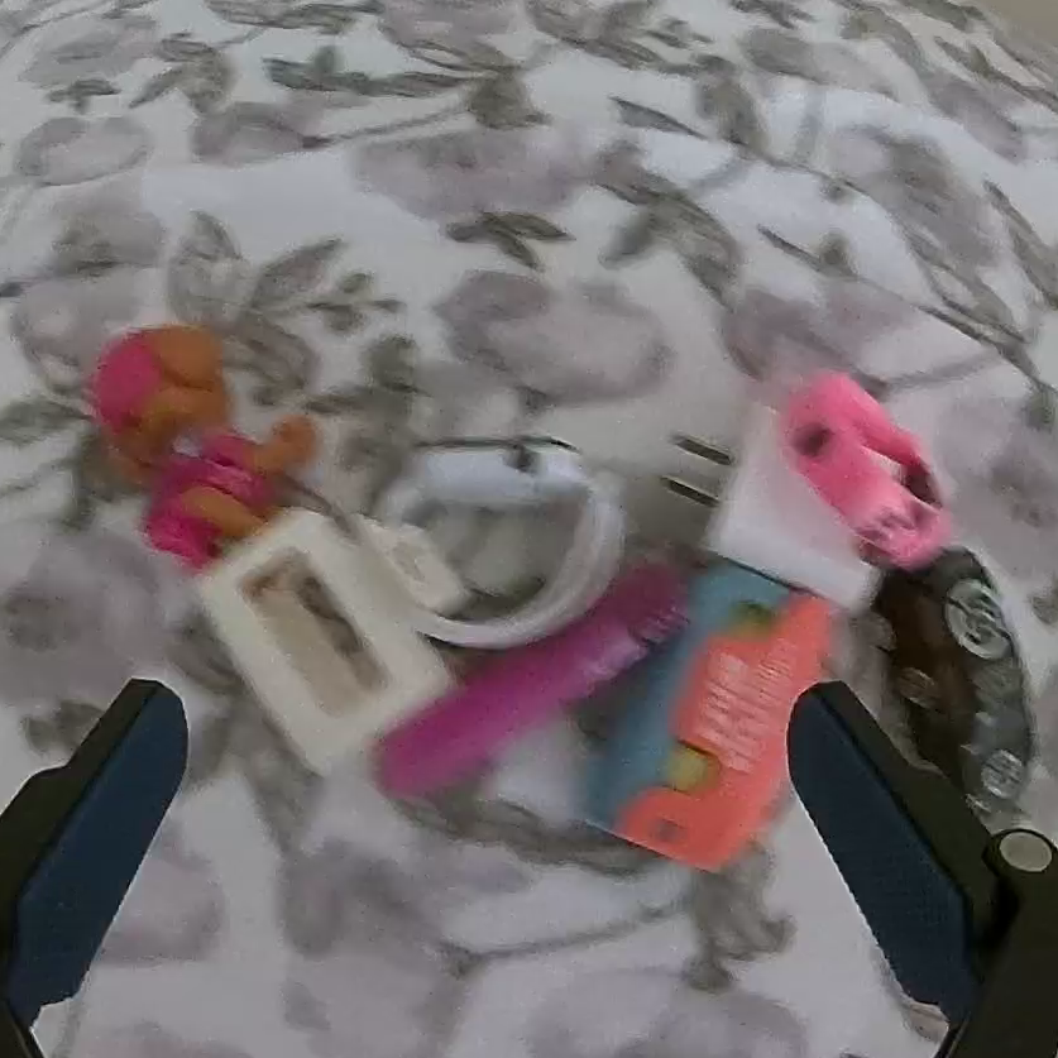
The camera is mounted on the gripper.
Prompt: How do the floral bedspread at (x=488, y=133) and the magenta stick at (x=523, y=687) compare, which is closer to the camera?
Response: The magenta stick

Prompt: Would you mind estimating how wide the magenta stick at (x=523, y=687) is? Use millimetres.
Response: 18 mm

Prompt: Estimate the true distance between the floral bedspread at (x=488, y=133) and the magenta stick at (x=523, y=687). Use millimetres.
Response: 169 mm

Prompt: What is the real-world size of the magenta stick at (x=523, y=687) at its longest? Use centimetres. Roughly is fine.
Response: 8 cm

